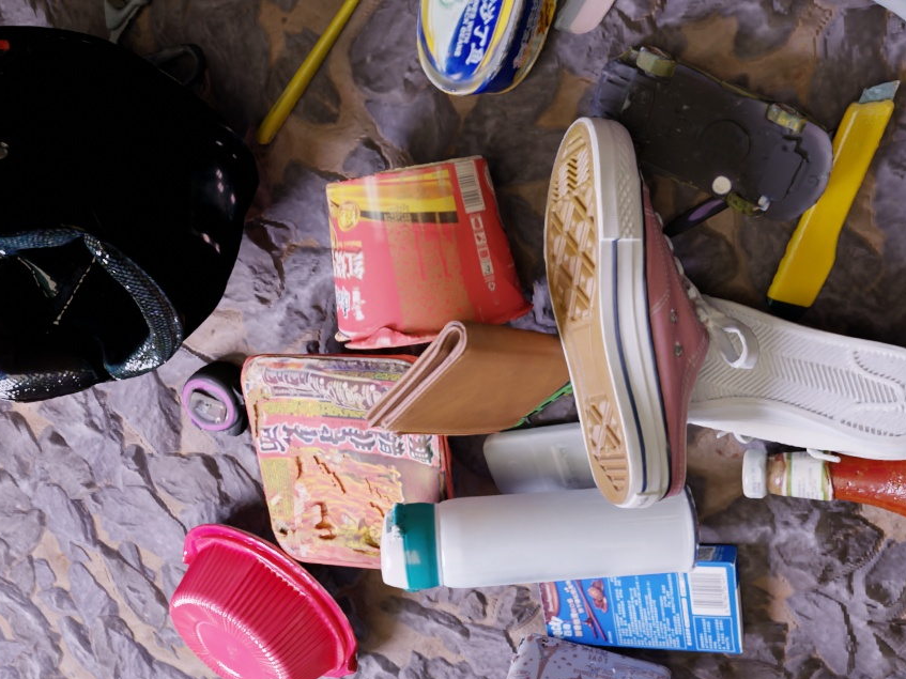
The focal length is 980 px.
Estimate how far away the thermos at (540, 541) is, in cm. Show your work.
Opposite edges: (380, 549), (696, 527)
Actual size across the view ~ 23.0 cm
Apparent size = sqrt((696 - 380)**2 + (549 - 527)**2) = 317 px
Distance = focal length * actual size / apparent size = 980 * 23.0 / 317 = 71.1 cm
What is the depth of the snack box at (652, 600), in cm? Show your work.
Opposite edges: (543, 610), (740, 599)
Actual size across the view ~ 15.6 cm
Apparent size = sqrt((740 - 543)**2 + (610 - 599)**2) = 197 px
Distance = focal length * actual size / apparent size = 980 * 15.6 / 197 = 77.6 cm
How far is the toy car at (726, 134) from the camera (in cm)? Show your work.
Opposite edges: (597, 86), (826, 186)
Actual size across the view ~ 15.6 cm
Apparent size = sqrt((826 - 597)**2 + (186 - 86)**2) = 250 px
Distance = focal length * actual size / apparent size = 980 * 15.6 / 250 = 61.2 cm
